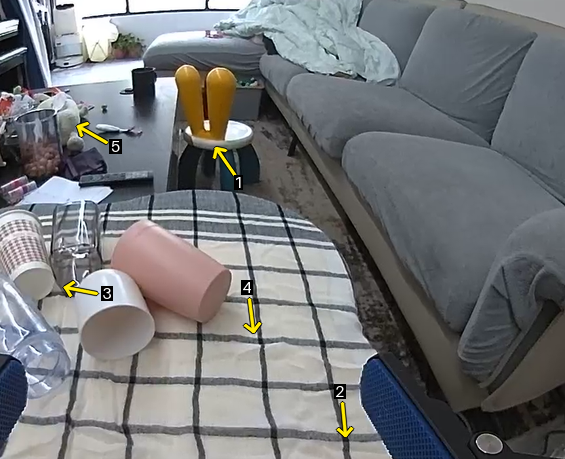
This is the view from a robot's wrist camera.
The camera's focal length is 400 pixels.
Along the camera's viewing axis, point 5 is 3 feet out.
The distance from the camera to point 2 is 1 foot.
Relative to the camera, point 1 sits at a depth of 5 feet.
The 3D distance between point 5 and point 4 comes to 3 feet.
